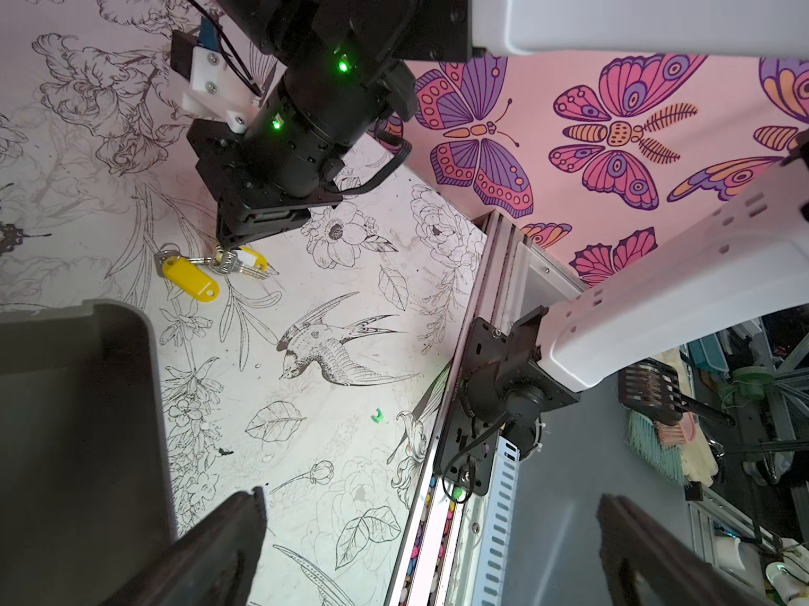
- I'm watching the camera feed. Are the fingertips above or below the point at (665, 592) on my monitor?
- Above
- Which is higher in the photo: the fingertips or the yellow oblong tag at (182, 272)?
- The yellow oblong tag at (182, 272)
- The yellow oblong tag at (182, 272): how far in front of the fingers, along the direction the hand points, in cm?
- 22.9 centimeters
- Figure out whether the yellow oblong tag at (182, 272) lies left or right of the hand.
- Left
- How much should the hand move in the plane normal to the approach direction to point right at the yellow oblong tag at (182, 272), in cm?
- 21.8 centimeters left / 2.4 centimeters down
